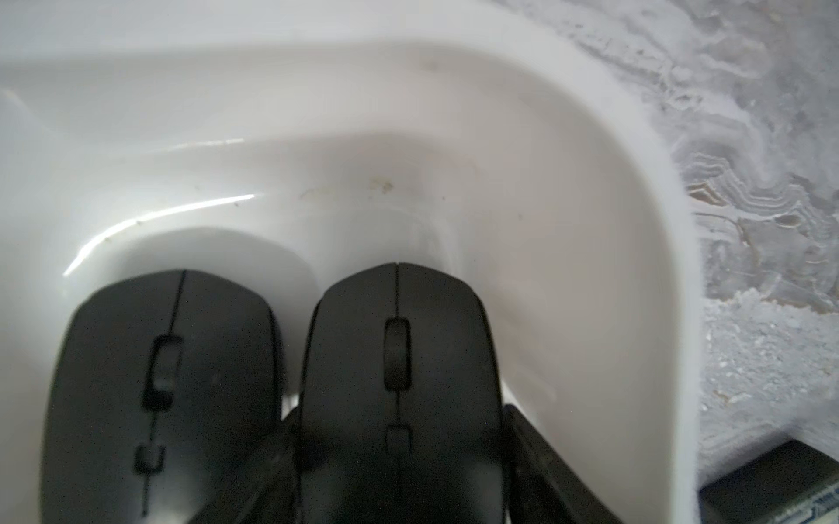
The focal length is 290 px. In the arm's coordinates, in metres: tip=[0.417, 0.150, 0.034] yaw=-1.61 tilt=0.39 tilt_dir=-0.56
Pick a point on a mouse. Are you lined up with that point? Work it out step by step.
Mouse: at (365, 422)
Spot straight below the gripper: (400, 394)
Gap right in the image ≈ -0.014 m
Gap up in the image ≈ 0.010 m (as if seen from straight overhead; perspective puts the point's pixel below the landing spot)
Image right, in the arm's axes = (cos(yaw), sin(yaw)) = (cos(-1.61), sin(-1.61)) = (-0.039, -0.999)
Image up, in the arm's axes = (-sin(yaw), cos(yaw)) = (0.999, -0.039)
Move = gap right * image right + gap up * image up = -0.014 * (-0.039, -0.999) + 0.010 * (0.999, -0.039) = (0.011, 0.014) m
Target = tip + move = (0.417, 0.150) + (0.011, 0.014) = (0.428, 0.164) m
Length of the move = sqrt(0.011^2 + 0.014^2) = 0.018 m
Lined up (within 0.02 m)? 0.018 < 0.02, so yes
